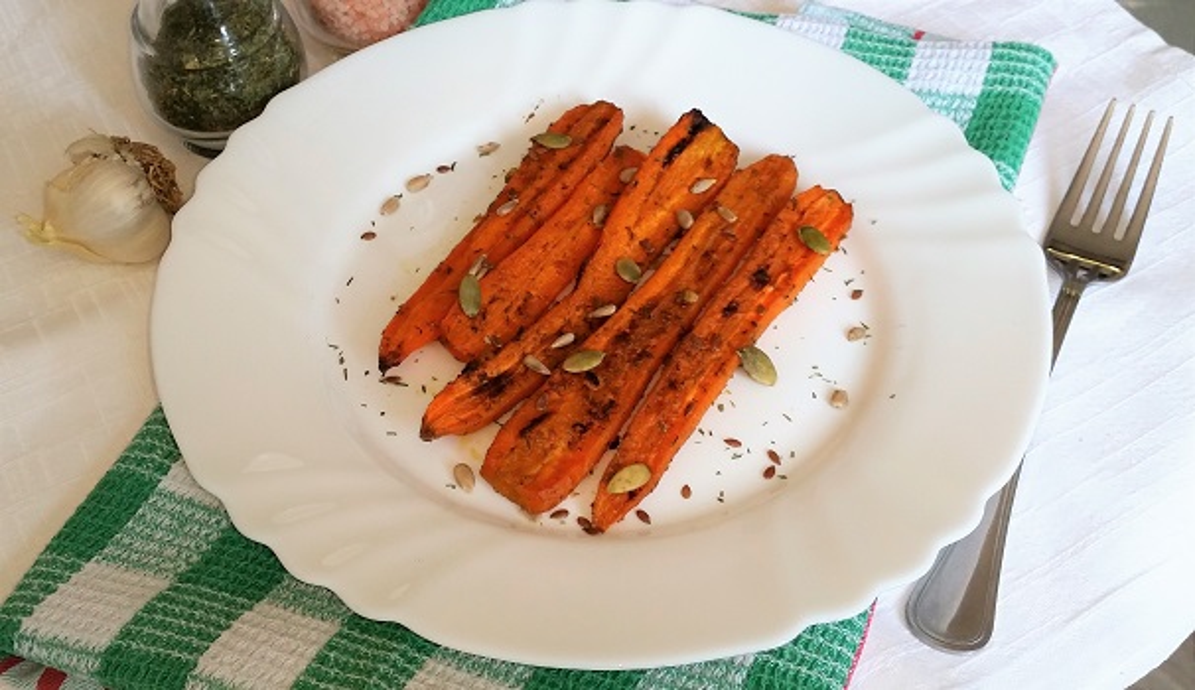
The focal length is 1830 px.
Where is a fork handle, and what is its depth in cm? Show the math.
Pixel: (981, 551)
Edge pixels: (937, 645), (1079, 271)
Size in pixels = sqrt((1079 - 937)**2 + (645 - 271)**2) = 400 px
Physical size ~ 11.5 cm
Distance = focal length * physical size / size in pixels = 1830 * 11.5 / 400 = 52.6 cm
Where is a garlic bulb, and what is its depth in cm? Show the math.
Pixel: (109, 202)
Edge pixels: (26, 229), (174, 180)
Size in pixels = sqrt((174 - 26)**2 + (229 - 180)**2) = 156 px
Physical size ~ 5.0 cm
Distance = focal length * physical size / size in pixels = 1830 * 5.0 / 156 = 58.7 cm
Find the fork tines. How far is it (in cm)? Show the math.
Pixel: (1105, 182)
Edge pixels: (1093, 231), (1150, 111)
Size in pixels = sqrt((1150 - 1093)**2 + (231 - 111)**2) = 133 px
Physical size ~ 4.4 cm
Distance = focal length * physical size / size in pixels = 1830 * 4.4 / 133 = 60.5 cm
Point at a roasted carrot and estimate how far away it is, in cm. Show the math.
Pixel: (632, 345)
Edge pixels: (505, 495), (785, 160)
Size in pixels = sqrt((785 - 505)**2 + (495 - 160)**2) = 437 px
Physical size ~ 13.0 cm
Distance = focal length * physical size / size in pixels = 1830 * 13.0 / 437 = 54.4 cm
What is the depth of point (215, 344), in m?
0.555
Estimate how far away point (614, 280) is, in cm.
57.1
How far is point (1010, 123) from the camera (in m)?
0.631
